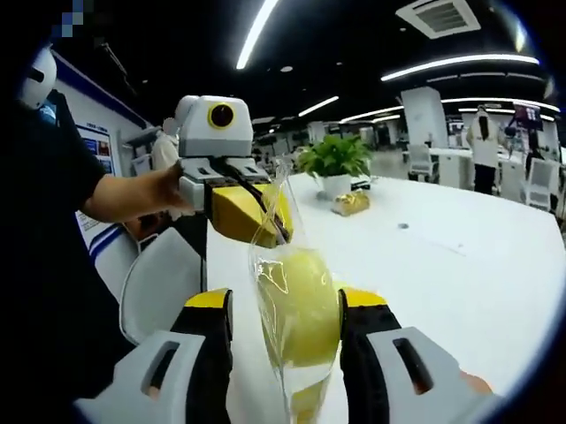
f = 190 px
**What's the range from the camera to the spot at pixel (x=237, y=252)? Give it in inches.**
24.6

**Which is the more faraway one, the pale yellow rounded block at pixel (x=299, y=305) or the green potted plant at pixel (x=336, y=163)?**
green potted plant

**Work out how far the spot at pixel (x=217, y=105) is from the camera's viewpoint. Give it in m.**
0.155

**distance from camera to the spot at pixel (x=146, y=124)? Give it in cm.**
317.4

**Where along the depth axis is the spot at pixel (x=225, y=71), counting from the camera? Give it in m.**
2.790

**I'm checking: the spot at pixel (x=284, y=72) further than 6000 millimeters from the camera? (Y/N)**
N.

